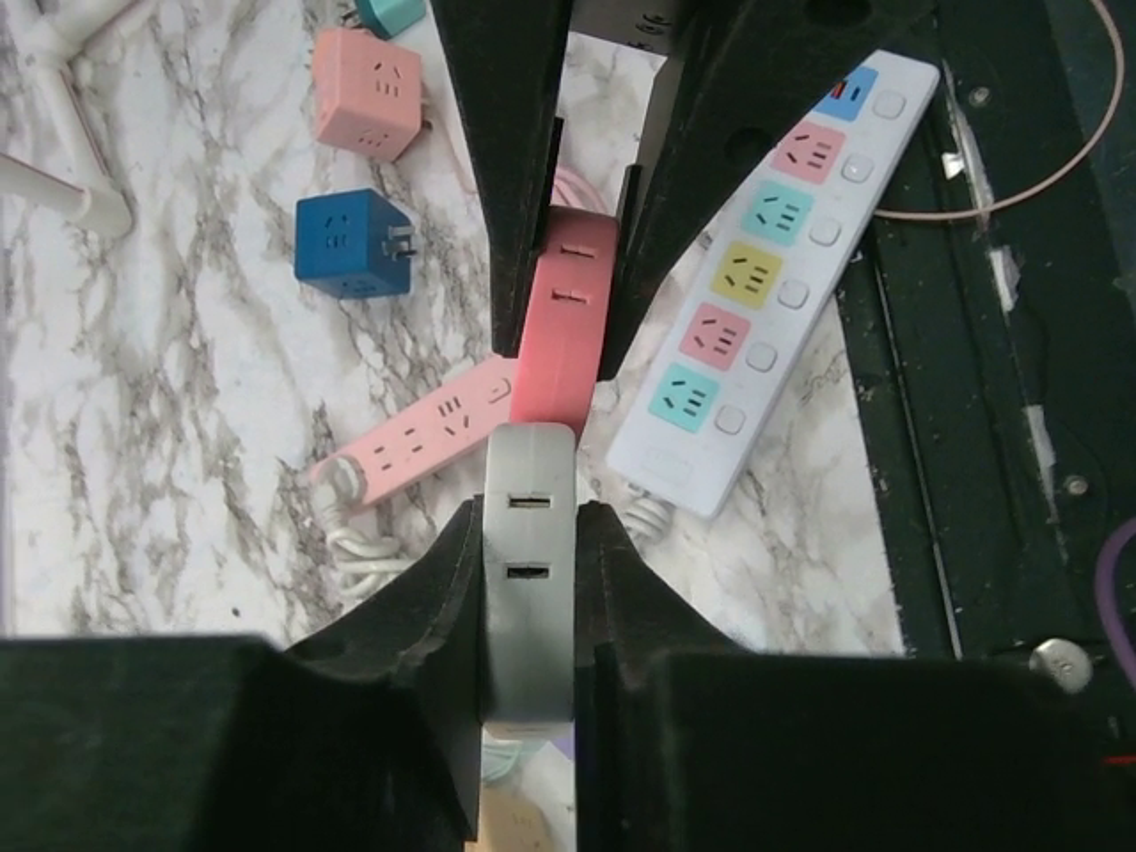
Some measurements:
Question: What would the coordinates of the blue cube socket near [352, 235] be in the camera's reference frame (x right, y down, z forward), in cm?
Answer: (-14.9, -13.5, 46.9)

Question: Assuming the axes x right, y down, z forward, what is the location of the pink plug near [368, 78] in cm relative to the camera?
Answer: (-13.9, -24.1, 46.8)

